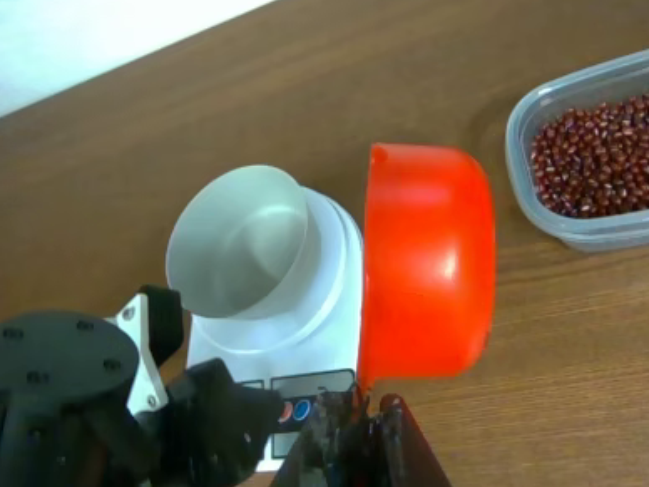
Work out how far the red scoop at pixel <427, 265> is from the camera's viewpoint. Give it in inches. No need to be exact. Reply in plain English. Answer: It's 4 inches away.
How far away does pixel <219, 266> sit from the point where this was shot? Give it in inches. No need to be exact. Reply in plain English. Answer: Around 17 inches.
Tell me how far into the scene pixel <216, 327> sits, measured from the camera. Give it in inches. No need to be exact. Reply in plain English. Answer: It's 17 inches away.
